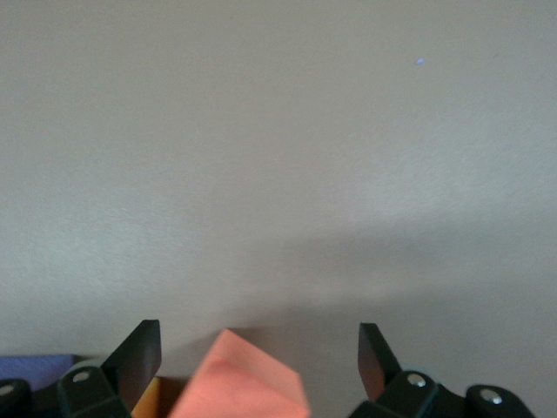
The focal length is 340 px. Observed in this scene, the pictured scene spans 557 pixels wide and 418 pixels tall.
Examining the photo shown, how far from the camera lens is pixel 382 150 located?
0.266 metres

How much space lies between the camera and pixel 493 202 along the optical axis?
0.878 ft

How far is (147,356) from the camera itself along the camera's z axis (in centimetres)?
13.6

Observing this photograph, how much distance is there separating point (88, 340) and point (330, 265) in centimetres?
18.2

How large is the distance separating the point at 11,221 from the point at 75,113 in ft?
0.300

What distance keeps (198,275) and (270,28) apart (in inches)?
7.99

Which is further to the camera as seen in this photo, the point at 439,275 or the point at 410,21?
the point at 410,21

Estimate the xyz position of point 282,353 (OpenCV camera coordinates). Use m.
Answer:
(0.001, 0.102, 0.246)

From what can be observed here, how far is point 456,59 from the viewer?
27.8 centimetres

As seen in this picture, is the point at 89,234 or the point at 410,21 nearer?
the point at 89,234

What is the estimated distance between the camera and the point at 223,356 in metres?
0.190

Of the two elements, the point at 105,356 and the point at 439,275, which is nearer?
the point at 105,356

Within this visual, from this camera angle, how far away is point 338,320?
25.0 centimetres

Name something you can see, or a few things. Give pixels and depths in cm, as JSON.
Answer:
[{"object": "orange cube", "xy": [239, 384], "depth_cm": 18.5}]

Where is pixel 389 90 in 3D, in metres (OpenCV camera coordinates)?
(0.088, -0.099, 0.272)

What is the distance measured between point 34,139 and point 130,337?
0.202 metres

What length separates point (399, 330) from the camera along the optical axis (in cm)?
25.2

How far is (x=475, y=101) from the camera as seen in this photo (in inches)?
10.84
